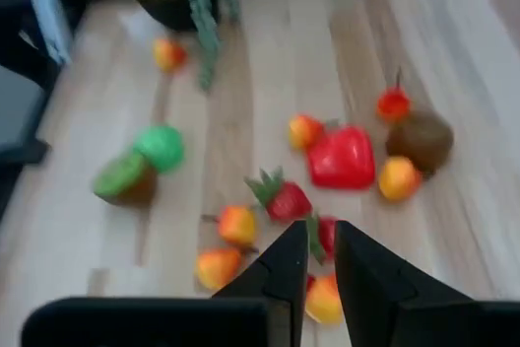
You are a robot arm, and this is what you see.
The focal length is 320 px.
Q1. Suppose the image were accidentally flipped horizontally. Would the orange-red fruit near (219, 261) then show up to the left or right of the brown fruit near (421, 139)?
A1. right

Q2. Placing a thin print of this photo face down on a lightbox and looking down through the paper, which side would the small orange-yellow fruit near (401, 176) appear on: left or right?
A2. left

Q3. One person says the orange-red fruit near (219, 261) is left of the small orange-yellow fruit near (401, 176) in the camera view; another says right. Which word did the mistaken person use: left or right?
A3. right

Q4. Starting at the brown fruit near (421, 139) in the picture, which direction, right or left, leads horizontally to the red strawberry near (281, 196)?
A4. left

